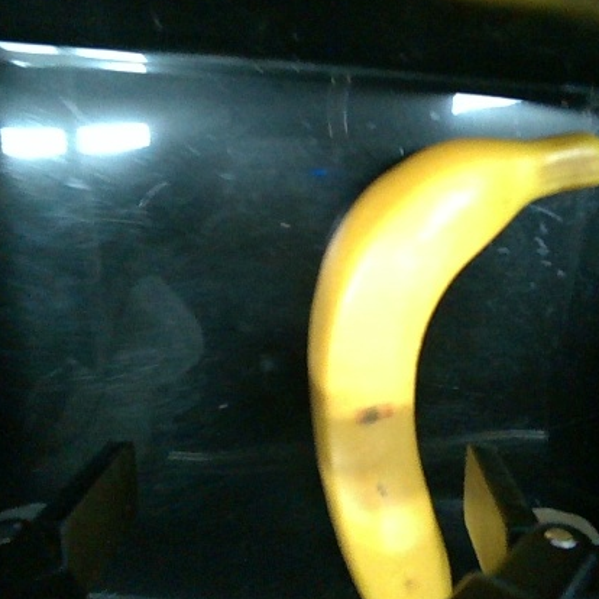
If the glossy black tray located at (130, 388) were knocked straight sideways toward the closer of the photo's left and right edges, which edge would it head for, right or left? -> Left.
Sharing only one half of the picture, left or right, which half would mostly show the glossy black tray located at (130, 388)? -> Left.
